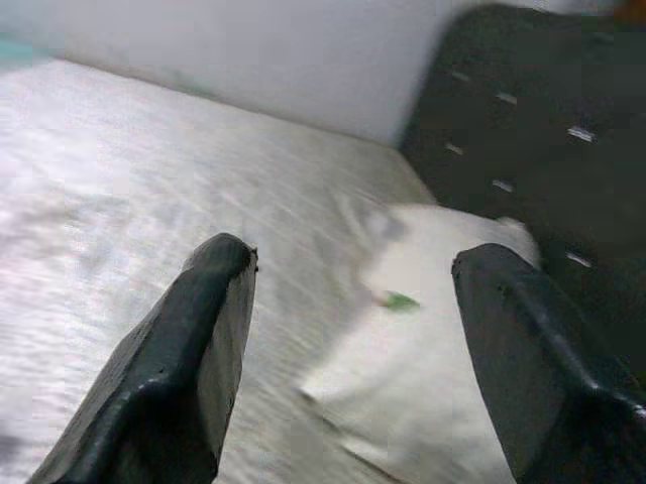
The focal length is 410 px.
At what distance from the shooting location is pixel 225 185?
0.92 meters

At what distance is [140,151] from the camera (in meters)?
0.94

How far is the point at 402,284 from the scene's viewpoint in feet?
1.88

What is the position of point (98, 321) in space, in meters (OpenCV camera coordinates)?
(-0.288, 0.104, 0.520)

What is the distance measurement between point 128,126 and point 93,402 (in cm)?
111.6

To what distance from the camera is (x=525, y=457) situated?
2.85 inches

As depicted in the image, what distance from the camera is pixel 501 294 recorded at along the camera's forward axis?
80 millimetres

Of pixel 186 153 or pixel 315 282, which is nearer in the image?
pixel 315 282

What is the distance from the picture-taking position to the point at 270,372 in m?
0.54

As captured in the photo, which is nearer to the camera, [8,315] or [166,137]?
[8,315]

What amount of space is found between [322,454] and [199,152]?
2.584 feet

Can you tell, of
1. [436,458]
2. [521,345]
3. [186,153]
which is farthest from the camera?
[186,153]

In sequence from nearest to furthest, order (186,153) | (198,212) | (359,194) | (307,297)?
(307,297)
(198,212)
(186,153)
(359,194)

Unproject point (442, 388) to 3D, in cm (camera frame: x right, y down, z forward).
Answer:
(12.9, 16.2, 44.5)

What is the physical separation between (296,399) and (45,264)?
0.40 metres

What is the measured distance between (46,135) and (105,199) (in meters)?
0.28

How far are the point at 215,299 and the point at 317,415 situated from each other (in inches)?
19.02

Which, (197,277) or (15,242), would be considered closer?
(197,277)

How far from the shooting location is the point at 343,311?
2.266 feet

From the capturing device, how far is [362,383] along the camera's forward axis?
1.530ft

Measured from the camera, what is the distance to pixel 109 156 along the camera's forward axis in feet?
2.88

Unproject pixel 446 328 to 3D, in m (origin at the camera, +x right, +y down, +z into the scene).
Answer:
(0.148, 0.107, 0.497)

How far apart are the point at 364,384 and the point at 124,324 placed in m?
0.32
